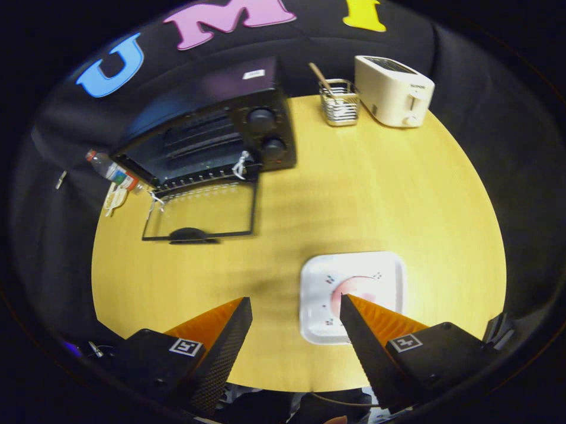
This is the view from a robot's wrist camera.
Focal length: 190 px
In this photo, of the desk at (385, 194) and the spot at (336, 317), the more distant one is the desk at (385, 194).
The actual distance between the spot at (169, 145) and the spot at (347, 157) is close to 43.0 cm.
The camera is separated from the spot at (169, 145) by 41.2 cm.
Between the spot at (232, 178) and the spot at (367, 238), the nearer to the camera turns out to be the spot at (367, 238).
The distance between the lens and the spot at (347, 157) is 34.5 cm.
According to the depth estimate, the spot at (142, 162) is 32.1 cm from the camera.
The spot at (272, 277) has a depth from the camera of 29.2 cm.
